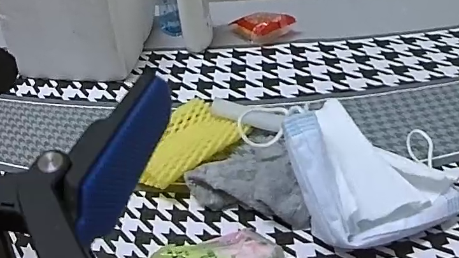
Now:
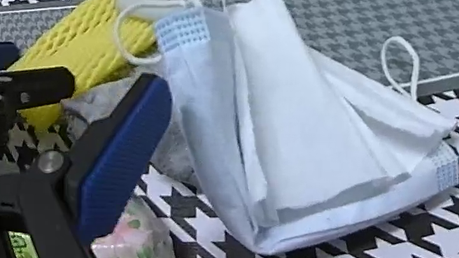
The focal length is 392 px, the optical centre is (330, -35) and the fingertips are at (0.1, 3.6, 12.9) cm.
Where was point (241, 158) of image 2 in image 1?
[337, 191]
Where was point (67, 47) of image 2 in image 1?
[174, 138]
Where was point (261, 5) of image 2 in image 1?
[329, 110]
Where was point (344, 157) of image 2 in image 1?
[395, 191]
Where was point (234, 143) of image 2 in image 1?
[333, 183]
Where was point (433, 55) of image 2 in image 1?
[441, 141]
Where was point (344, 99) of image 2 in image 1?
[388, 163]
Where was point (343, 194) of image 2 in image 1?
[396, 211]
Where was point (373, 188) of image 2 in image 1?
[412, 209]
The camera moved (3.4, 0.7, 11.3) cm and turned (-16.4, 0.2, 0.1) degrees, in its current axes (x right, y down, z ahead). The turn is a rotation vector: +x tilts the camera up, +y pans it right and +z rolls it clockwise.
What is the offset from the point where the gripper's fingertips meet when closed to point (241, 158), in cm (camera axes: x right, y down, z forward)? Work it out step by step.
In image 1: (337, 191)
Lens distortion: too large to triangulate
Depth ≈ 11.4 cm
Right of the camera ≈ -2.9 cm
Down from the camera ≈ 6.3 cm
Offset = (right, down, depth) - fingertips = (-2.9, 6.3, 11.4) - (0.1, 3.6, 12.9) = (-3.0, 2.7, -1.5) cm
Between the fingers? no
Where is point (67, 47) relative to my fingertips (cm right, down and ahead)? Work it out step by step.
In image 1: (174, 138)
Lens distortion: too large to triangulate
Depth ≈ 19.8 cm
Right of the camera ≈ -16.2 cm
Down from the camera ≈ 5.1 cm
Offset = (right, down, depth) - fingertips = (-16.2, 5.1, 19.8) - (0.1, 3.6, 12.9) = (-16.3, 1.5, 6.9) cm
Between the fingers? no
